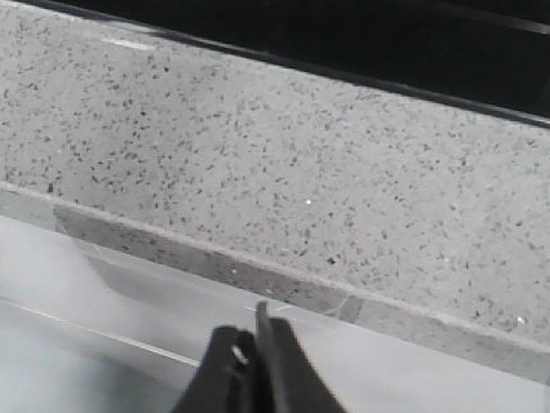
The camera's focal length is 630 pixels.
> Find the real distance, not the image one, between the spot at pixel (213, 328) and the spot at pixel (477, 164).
0.146 m
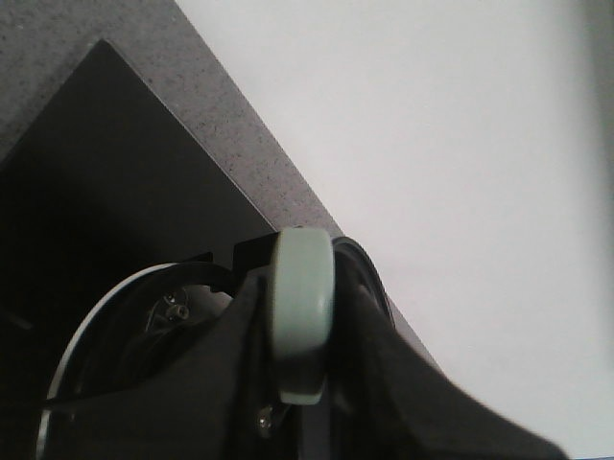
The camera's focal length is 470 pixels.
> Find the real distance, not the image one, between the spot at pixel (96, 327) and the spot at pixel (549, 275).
0.519 m
